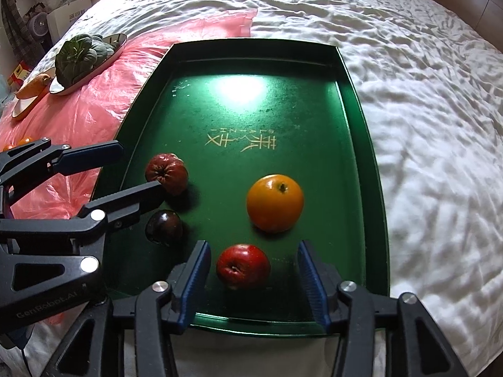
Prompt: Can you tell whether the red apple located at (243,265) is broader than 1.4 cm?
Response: Yes.

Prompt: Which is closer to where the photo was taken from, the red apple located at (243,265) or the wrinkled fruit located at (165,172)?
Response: The red apple.

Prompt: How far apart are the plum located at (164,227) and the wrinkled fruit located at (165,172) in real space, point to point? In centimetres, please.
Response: Roughly 3.8 cm.

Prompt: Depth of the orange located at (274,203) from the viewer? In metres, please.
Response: Roughly 0.128 m.

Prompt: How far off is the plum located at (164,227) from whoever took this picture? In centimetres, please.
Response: Roughly 13.6 cm.

